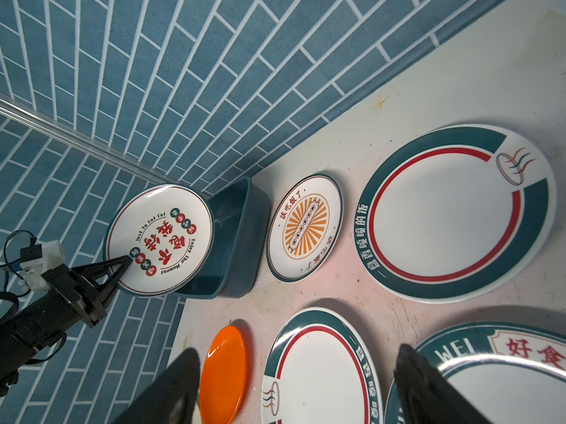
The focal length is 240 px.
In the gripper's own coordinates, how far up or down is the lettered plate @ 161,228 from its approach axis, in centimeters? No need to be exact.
Go 12 cm down.
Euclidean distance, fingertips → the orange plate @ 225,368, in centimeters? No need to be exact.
My estimate: 42 cm.
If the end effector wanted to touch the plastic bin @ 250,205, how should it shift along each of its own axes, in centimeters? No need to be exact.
It's 8 cm left, 10 cm down and 37 cm forward in the gripper's frame.
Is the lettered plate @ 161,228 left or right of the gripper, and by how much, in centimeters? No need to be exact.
About 24 cm left.
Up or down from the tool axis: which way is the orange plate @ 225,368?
It's down.
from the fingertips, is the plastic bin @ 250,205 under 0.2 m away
no
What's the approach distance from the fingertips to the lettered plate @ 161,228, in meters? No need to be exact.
About 0.33 m along the axis.
